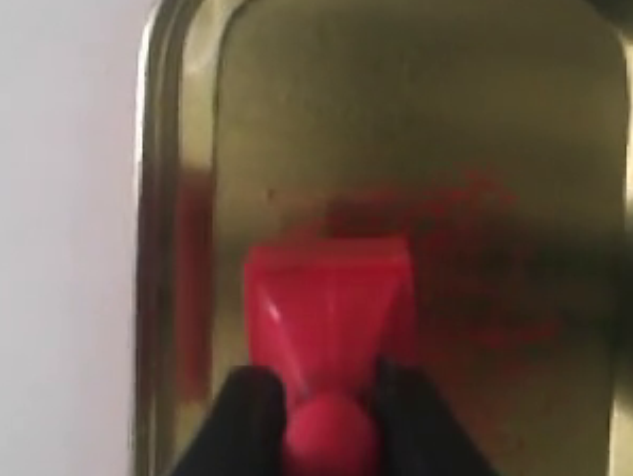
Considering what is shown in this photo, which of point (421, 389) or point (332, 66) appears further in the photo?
point (332, 66)

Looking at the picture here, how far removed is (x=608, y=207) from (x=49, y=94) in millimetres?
92

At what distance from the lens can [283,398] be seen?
4.22 inches

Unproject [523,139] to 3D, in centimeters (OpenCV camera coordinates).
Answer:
(3.3, -1.6, 16.6)

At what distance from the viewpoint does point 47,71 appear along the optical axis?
169mm

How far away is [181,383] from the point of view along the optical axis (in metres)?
0.172

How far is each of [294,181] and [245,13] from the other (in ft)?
0.091

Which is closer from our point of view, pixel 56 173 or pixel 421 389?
pixel 421 389

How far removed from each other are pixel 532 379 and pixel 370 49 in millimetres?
59

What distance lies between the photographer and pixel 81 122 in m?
0.170

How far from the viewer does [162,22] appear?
16.2 cm

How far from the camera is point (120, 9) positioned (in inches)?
6.58

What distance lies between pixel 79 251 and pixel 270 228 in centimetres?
3.2

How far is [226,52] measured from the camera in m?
0.164

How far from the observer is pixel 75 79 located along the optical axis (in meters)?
0.169

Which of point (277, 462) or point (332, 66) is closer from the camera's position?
point (277, 462)

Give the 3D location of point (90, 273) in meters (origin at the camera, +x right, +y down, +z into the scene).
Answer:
(-0.037, 0.006, 0.174)

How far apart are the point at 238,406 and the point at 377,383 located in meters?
0.015

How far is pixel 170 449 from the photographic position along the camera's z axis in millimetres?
174

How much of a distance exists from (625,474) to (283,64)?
3.37 inches

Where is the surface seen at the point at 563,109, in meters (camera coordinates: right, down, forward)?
(0.039, -0.020, 0.165)
